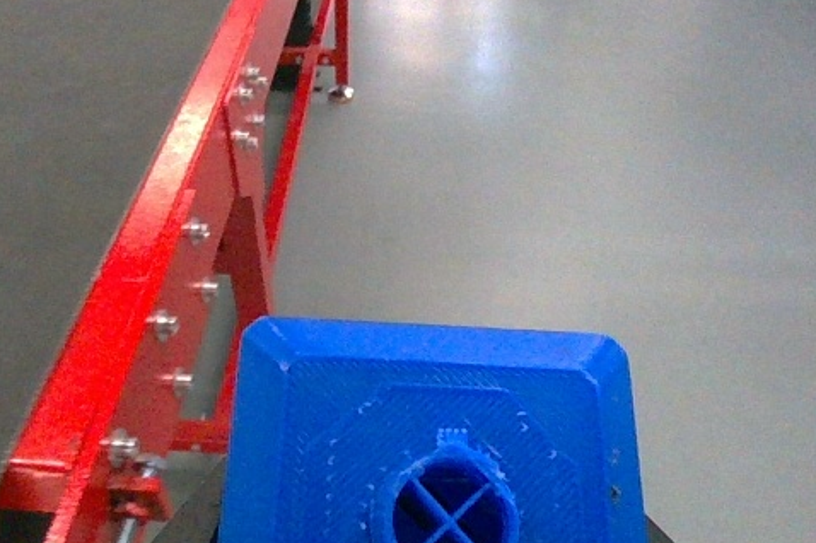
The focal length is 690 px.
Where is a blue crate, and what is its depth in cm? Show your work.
Position in the image: (434, 521)
Endpoints: (224, 510), (642, 510)
Span in pixels = 642 - 224 = 418 px
Actual span ≈ 4.2 cm
Depth = focal length * actual span / span in pixels = 690 * 4.2 / 418 = 6.9 cm
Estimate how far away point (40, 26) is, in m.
0.66
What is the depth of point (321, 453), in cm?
6.9
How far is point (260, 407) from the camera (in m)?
0.07
